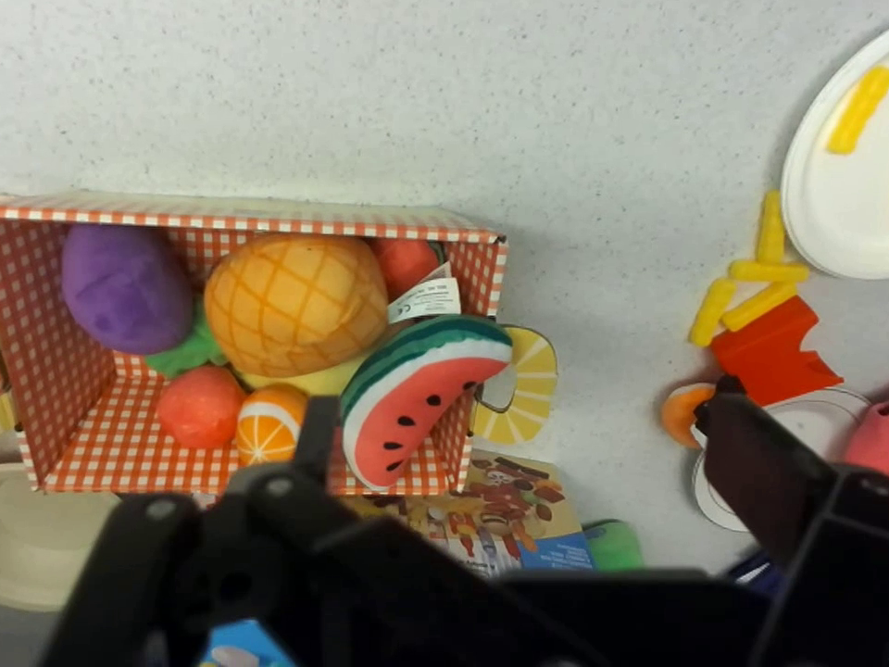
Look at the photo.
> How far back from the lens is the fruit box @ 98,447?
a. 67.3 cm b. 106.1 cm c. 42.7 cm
c. 42.7 cm
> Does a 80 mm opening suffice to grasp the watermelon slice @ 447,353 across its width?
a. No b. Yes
b. Yes
